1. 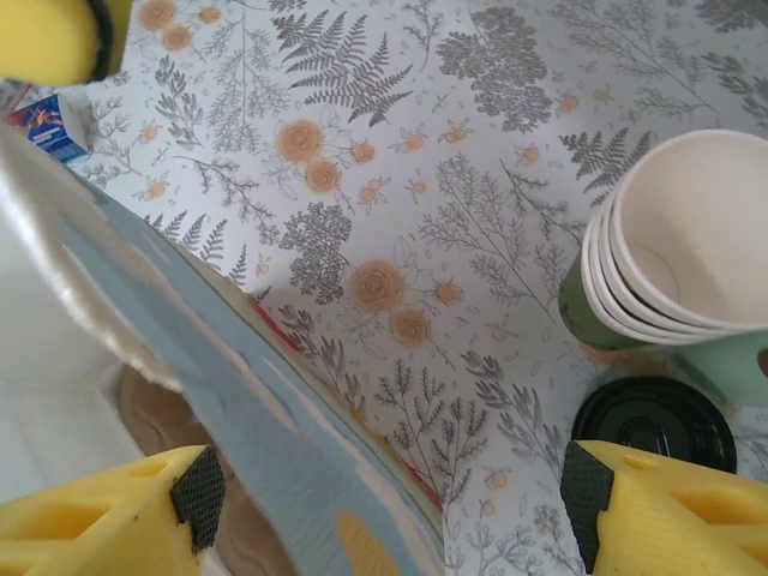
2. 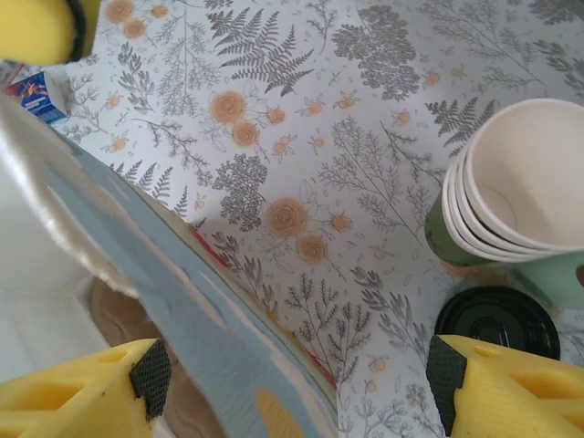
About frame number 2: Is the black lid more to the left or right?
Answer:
Right.
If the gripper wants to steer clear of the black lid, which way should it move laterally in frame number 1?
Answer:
Left.
